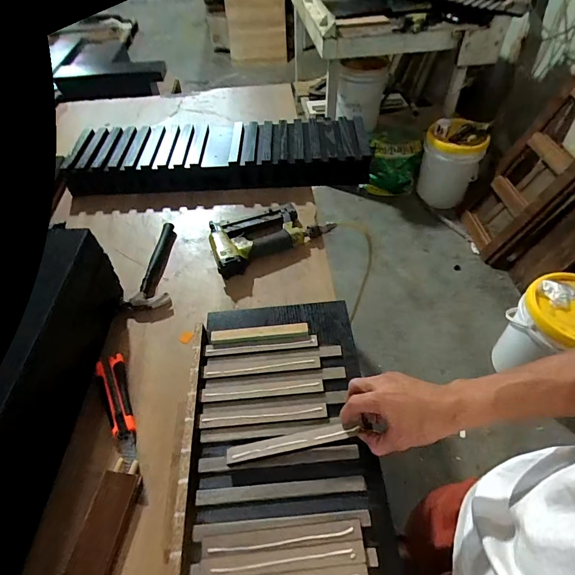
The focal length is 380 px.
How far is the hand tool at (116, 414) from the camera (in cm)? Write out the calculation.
Opposite edges: (109, 356), (127, 463)
Actual size across the line of sight ≈ 15.3 cm
Size in the image = √((127 - 109)² + (463 - 356)²) = 109 px
Depth = focal length · actual size / size in the image = 380 · 15.3 / 109 = 53.3 cm
